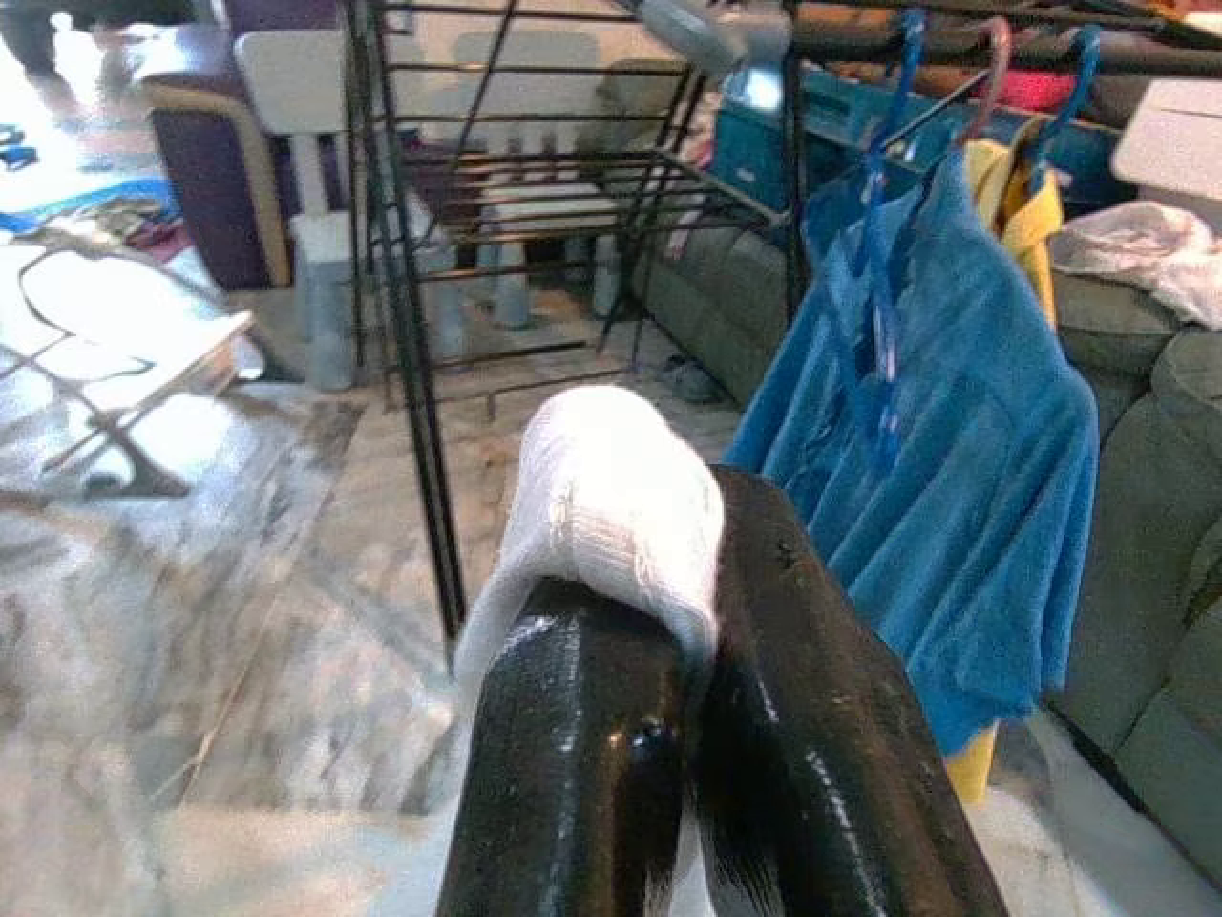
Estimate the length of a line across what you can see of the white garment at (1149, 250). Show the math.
True size: about 9.3 cm
Edge pixels: (1135, 286), (1166, 208)
Apparent size = sqrt((1166 - 1135)^2 + (286 - 208)^2) = 84 px
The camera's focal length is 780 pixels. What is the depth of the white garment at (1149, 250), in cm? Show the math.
Depth = focal length * true size / apparent size = 780 * 9.3 / 84 = 86.4 cm
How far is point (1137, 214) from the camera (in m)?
0.897
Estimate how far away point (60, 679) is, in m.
0.985
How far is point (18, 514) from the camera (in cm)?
120.4
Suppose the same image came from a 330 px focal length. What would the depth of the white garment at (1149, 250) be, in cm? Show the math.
Depth = focal length * true size / apparent size = 330 * 9.3 / 84 = 36.5 cm
